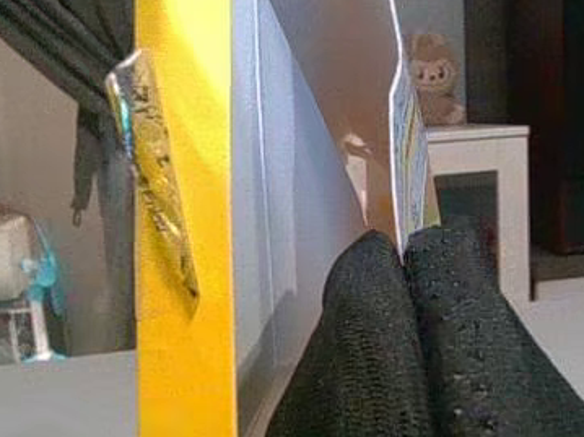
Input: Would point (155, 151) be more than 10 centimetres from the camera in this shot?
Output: No.
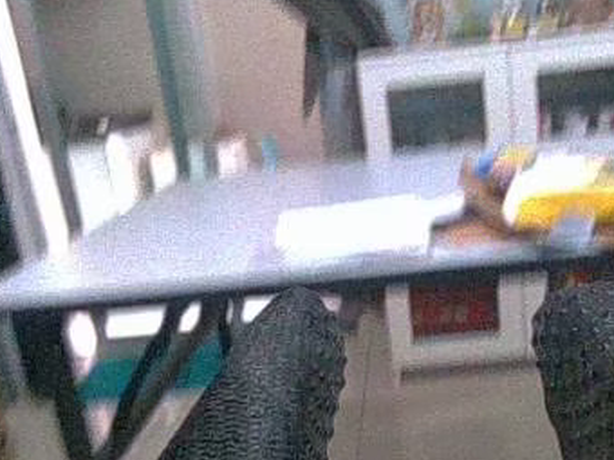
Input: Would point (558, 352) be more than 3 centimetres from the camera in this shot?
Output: Yes.
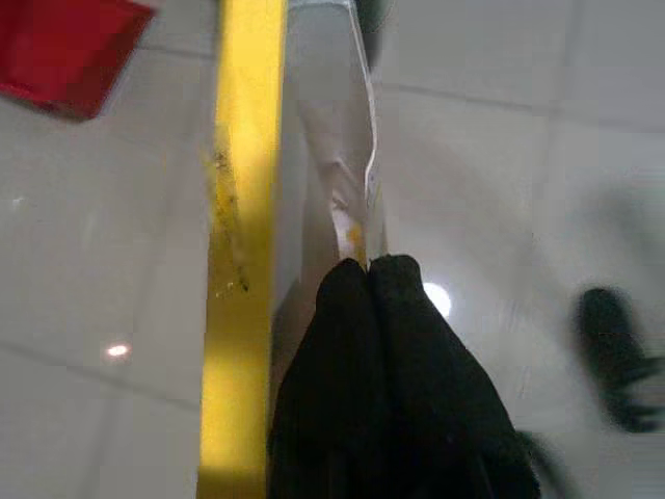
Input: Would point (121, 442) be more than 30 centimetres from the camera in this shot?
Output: Yes.
